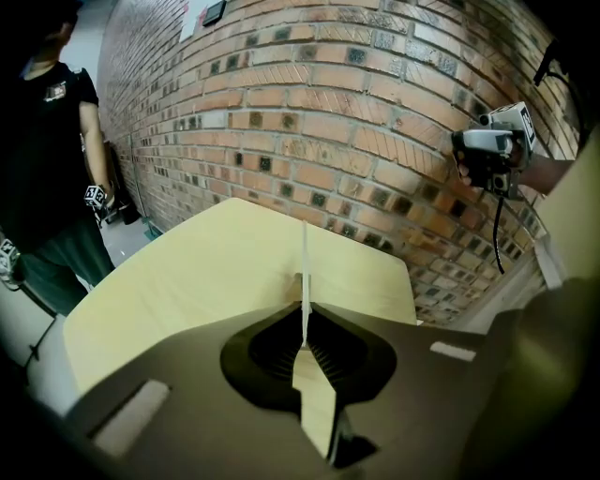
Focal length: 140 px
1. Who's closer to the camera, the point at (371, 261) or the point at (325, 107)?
the point at (325, 107)
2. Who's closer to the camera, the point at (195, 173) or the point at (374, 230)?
the point at (374, 230)
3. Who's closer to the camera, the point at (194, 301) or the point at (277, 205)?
the point at (194, 301)
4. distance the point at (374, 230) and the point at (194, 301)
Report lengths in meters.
0.441 m
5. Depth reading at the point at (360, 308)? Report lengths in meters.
0.237 m
